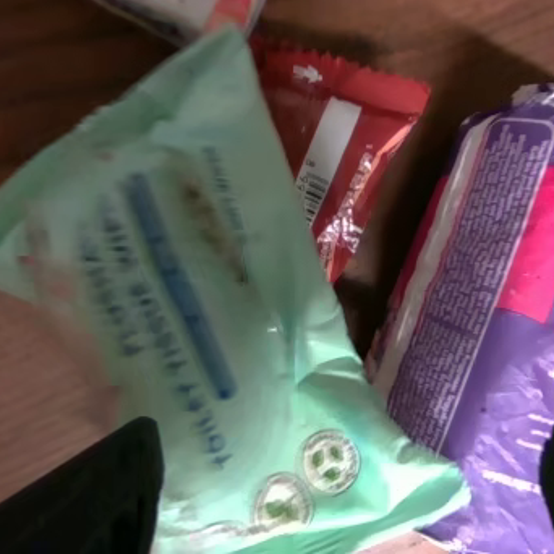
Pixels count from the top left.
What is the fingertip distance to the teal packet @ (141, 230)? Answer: 5.5 cm.
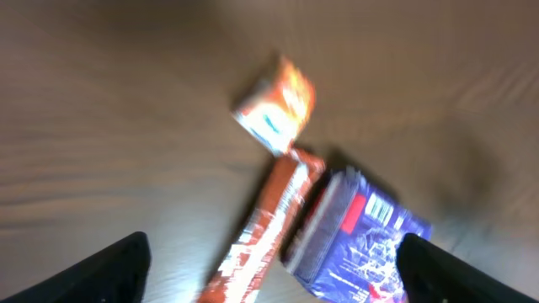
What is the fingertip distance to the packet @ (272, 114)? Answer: 16.3 cm.
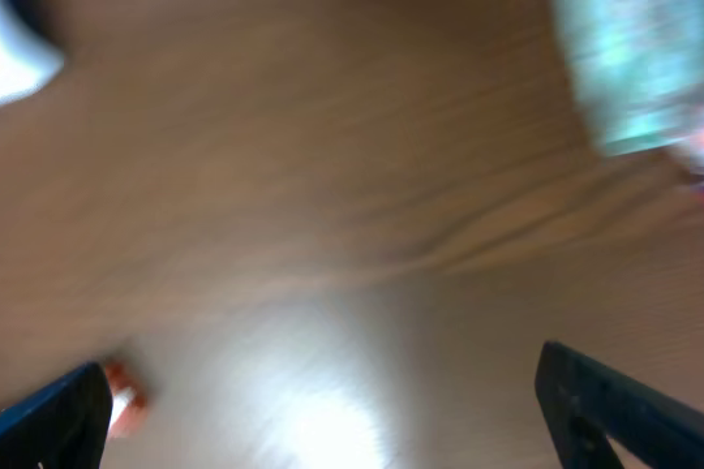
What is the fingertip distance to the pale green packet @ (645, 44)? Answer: 28.1 cm.
